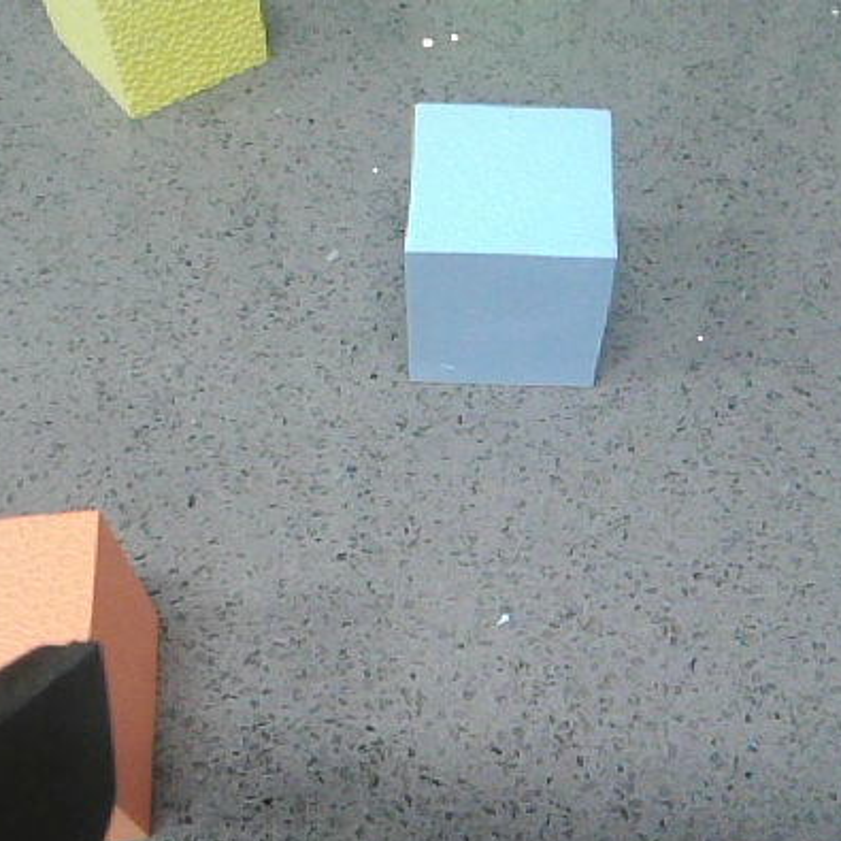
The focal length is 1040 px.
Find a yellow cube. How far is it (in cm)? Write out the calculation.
Location: (154, 52)
Edge pixels: (77, 58), (265, 58)
Size in pixels = 265 - 77 = 188 px
Physical size ≈ 6.9 cm
Distance from the camera = focal length × physical size / size in pixels = 1040 × 6.9 / 188 = 38.2 cm
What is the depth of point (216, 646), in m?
0.285
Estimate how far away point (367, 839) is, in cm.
26.0
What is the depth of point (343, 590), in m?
0.296
